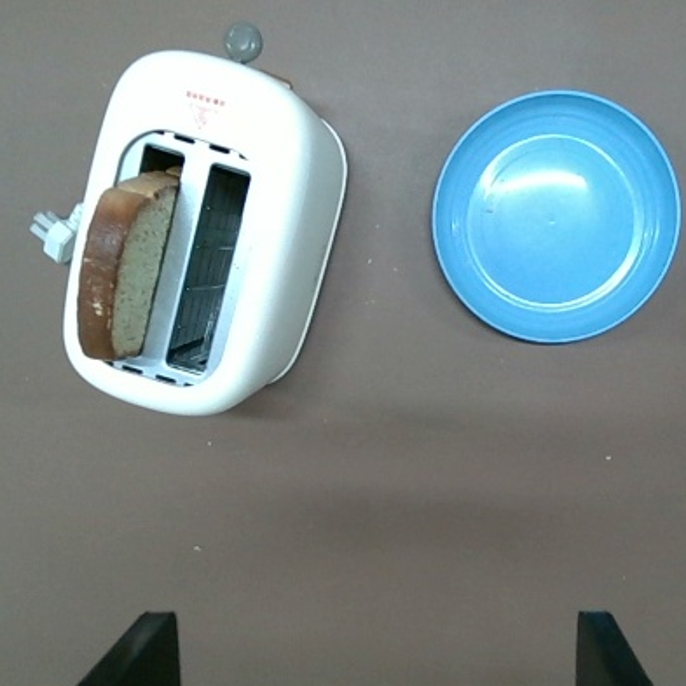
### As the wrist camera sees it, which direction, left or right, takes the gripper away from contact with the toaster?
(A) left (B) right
B

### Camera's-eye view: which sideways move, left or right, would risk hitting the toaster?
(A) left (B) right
A

